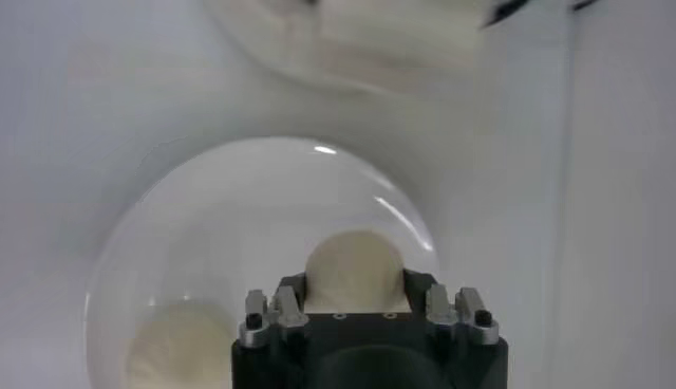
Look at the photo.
**Question:** How far is point [92, 195] from where the picture was taken?
**Answer:** From where the picture was taken, point [92, 195] is about 28.4 cm away.

**Question:** Find the distance between point [521, 73] and the camera.
**Answer:** Point [521, 73] is at a depth of 39.4 cm.

**Question:** Could you estimate how far point [250, 71] is from the camera?
**Answer:** As far as I can tell, point [250, 71] is 31.7 cm from the camera.

**Question:** camera to point [44, 296] distance pls
**Answer:** The camera sees point [44, 296] at a depth of 27.5 cm.

**Question:** What is the true 3D distance from point [336, 124] to point [521, 73]?
**Answer:** Point [521, 73] lies at a distance from point [336, 124] of about 22.7 cm.

**Question:** Say the depth of point [70, 318].
**Answer:** The camera is separated from point [70, 318] by 27.9 cm.

